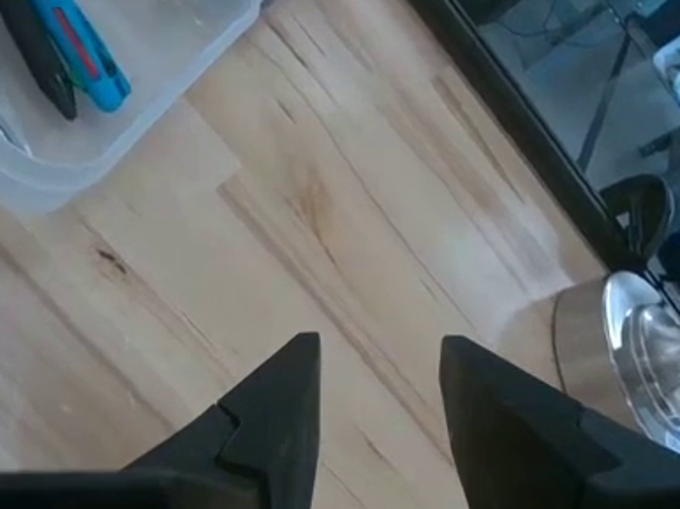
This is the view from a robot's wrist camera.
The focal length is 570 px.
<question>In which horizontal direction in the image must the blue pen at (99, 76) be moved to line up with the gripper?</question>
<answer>right</answer>
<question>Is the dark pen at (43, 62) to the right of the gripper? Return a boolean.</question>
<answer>false</answer>
